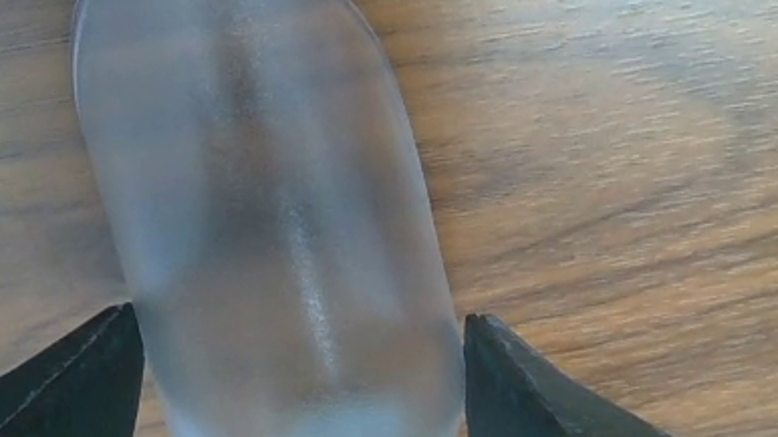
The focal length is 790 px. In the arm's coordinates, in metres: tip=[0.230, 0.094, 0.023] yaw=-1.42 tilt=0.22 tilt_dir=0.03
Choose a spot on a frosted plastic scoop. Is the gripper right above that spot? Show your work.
Frosted plastic scoop: pixel (240, 107)
Going straight down, the gripper lands at: (302, 323)
Gap right in the picture ≈ -0.008 m
Gap up in the picture ≈ 0.048 m
Picture right, in the arm's axes = (cos(yaw), sin(yaw)) = (cos(-1.42), sin(-1.42)) = (0.150, -0.989)
Picture up, in the arm's axes = (-sin(yaw), cos(yaw)) = (0.989, 0.150)
Move = gap right * picture right + gap up * picture up = -0.008 * (0.150, -0.989) + 0.048 * (0.989, 0.150) = (0.046, 0.015) m
Goal = tip + move = (0.230, 0.094) + (0.046, 0.015) = (0.276, 0.109) m
Distance to move = sqrt(0.046^2 + 0.015^2) = 0.048 m
Lined up (within 0.02 m)? 0.048 >= 0.02, so no
